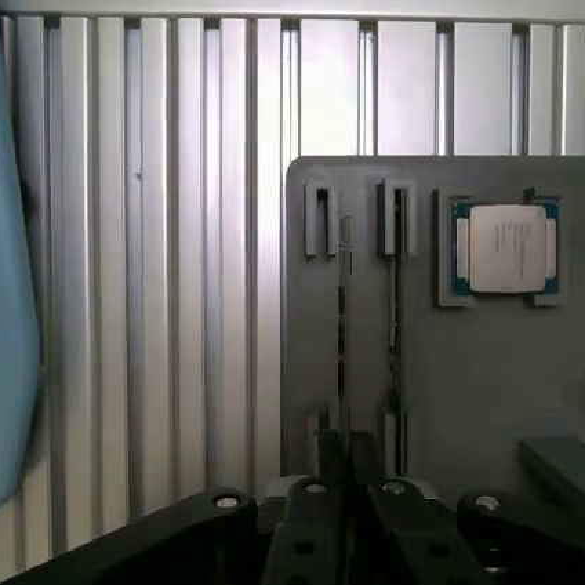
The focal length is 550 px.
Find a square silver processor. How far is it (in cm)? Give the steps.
Position in the image: (505, 243)
Opposite edges: (455, 249), (556, 249)
Size in pixels = 556 − 455 = 101 px
Real size ≈ 5.0 cm
Depth = focal length × real size ÷ size in pixels = 550 × 5.0 ÷ 101 = 27.2 cm
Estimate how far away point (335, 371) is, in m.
0.27
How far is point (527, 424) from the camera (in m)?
0.28
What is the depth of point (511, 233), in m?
0.26
